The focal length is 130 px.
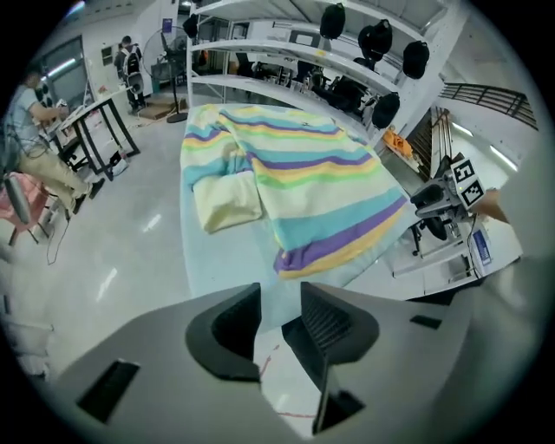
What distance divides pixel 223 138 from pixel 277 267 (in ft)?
0.88

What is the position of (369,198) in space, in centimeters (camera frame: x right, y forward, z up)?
(20.6, 25.5, 5.2)

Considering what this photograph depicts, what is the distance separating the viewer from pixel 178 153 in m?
1.10

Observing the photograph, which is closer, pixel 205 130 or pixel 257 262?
pixel 257 262

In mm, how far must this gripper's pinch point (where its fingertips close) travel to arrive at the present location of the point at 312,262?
52

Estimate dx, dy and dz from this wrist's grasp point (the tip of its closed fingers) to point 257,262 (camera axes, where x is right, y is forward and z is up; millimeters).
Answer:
(-31, 28, 8)

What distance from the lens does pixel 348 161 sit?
311 millimetres

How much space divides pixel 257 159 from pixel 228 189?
7.8 centimetres

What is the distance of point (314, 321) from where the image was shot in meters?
0.09

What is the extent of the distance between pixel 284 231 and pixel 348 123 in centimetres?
118.3

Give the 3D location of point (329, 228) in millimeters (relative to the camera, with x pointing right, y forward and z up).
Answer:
(74, 183, -11)

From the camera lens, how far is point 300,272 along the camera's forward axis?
0.14 m

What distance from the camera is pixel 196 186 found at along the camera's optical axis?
167mm

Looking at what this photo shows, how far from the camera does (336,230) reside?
18.5cm

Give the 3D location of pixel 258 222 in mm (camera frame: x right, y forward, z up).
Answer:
(-24, 163, -2)

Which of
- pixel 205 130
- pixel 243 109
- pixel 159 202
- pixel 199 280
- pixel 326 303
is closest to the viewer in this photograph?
pixel 326 303

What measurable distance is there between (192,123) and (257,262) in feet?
1.25

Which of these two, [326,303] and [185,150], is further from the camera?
[185,150]

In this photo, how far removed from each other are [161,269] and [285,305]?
2.917ft

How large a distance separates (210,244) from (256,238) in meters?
0.05

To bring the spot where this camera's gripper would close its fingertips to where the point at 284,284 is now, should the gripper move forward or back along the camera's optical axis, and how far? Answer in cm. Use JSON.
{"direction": "forward", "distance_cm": 2.2}

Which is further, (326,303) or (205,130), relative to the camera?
(205,130)

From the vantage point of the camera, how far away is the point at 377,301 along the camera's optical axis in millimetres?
60

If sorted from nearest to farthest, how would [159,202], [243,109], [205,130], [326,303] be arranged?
[326,303] → [205,130] → [243,109] → [159,202]

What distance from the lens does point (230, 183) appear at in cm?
18.2

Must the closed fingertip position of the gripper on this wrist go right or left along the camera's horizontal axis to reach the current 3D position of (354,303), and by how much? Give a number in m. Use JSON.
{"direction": "right", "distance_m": 0.038}

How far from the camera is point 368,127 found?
983mm
